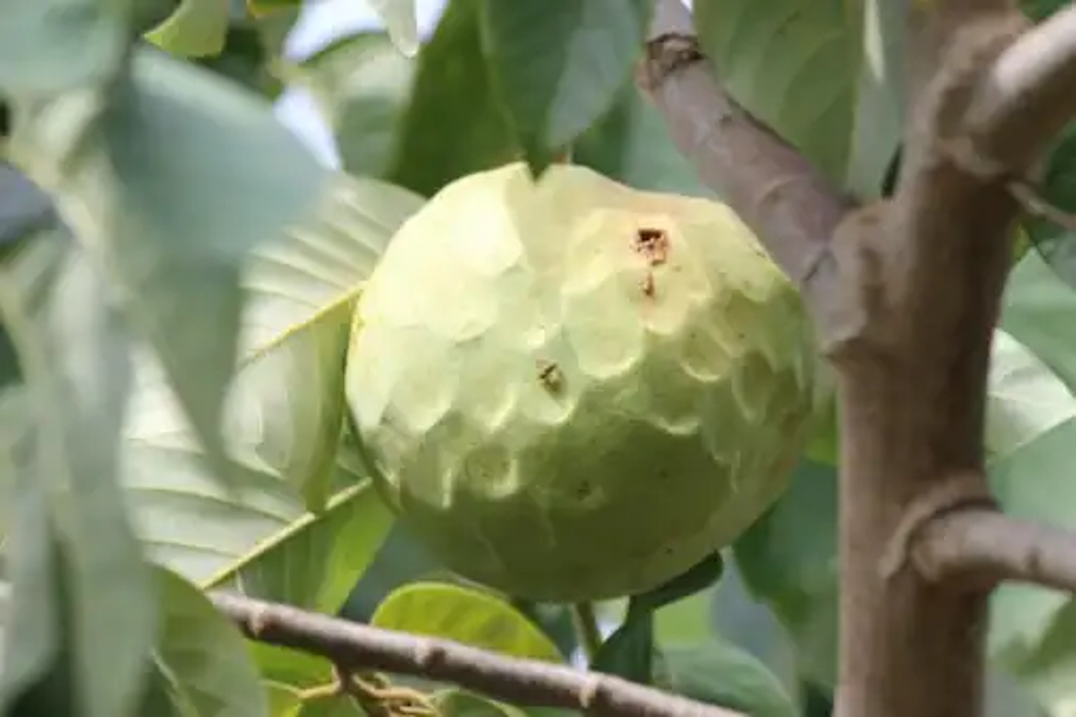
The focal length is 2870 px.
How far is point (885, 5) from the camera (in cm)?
73.0
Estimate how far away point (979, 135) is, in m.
0.668
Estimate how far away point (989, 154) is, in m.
0.668
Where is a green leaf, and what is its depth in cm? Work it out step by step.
Location: (175, 211)
Edges: (137, 54), (230, 475)
Span in the image = √((230 - 137)² + (475 - 54)²) = 431 px
True span ≈ 8.0 cm
Depth = focal length × true span / span in the image = 2870 × 8.0 / 431 = 53.3 cm
